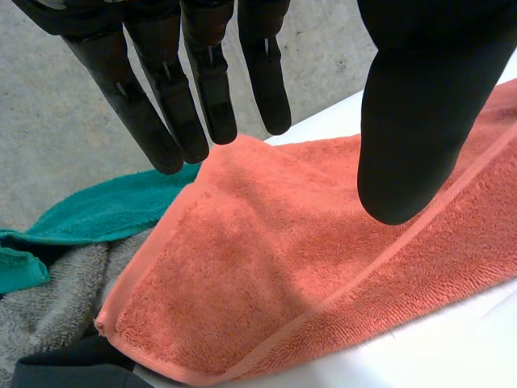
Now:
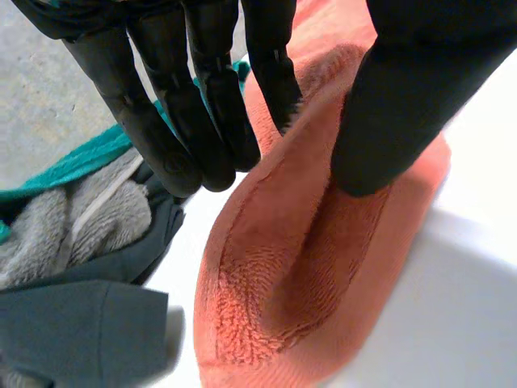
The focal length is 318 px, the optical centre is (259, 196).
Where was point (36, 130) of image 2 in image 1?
[85, 131]
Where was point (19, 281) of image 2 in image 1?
[46, 349]
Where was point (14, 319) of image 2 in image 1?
out of view
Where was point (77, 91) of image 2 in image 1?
hidden
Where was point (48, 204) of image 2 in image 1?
[91, 263]
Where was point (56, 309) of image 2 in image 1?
out of view
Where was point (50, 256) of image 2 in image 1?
[79, 325]
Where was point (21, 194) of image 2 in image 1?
[67, 243]
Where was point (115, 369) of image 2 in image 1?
out of view
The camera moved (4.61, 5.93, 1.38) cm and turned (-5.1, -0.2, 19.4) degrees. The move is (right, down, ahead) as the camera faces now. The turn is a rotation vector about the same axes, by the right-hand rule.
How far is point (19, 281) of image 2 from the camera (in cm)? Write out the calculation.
Same point in image 1: (46, 349)
Lens distortion: small
Without the rotation = (46, 349) rotated by (5.1, 0.2, -19.4) degrees = (113, 374)
Parallax in x = 113 - 19 = 94 px
Pixels from centre = 113 - 259 = -146 px
Depth = (focal length · move right - pixels from centre · move ahead) / parallax = (318 · 4.61 - (-146) · 1.38) / 94 = (1465.98 - (-201.48)) / 94 = 1667.46 / 94 = 17.7 cm
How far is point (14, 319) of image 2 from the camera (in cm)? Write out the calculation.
Same point in image 1: out of view, so can't triangulate
Depth ≈ 15.8 cm
